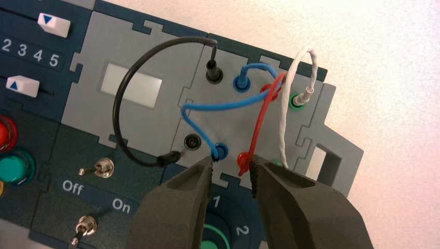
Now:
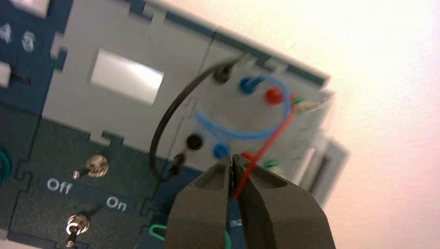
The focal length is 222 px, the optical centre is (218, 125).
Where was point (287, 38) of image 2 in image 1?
[365, 63]
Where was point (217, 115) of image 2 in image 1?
[309, 138]
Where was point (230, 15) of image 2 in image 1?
[306, 43]
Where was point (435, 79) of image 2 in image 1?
out of view
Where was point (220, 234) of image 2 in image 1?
on the gripper
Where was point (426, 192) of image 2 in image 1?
out of view
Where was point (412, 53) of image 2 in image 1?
out of view
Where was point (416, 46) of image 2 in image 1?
out of view
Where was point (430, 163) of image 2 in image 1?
out of view
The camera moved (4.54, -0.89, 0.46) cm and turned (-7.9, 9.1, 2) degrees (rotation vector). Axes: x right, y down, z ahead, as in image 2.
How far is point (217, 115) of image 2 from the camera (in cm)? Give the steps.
In image 1: (309, 138)
Lens distortion: small
Corrected for the turn = (309, 138) rotated by (7.9, -9.1, -2) degrees = (270, 105)
Parallax in x = 270 − 217 = 53 px
Pixels from centre = 270 − 218 = 52 px
Depth = (focal length × move right − pixels from centre × move ahead) / parallax = (222 × 4.54 − 52 × 0.46) / 53 = (1007.88 − 23.92) / 53 = 983.96 / 53 = 18.6 cm
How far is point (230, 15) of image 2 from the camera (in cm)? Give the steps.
In image 1: (306, 43)
Lens distortion: small
Corrected for the turn = (306, 43) rotated by (7.9, -9.1, -2) degrees = (268, 9)
Parallax in x = 268 − 230 = 38 px
Pixels from centre = 268 − 218 = 50 px
Depth = (focal length × move right − pixels from centre × move ahead) / parallax = (222 × 4.54 − 50 × 0.46) / 38 = (1007.88 − 23) / 38 = 984.88 / 38 = 25.9 cm
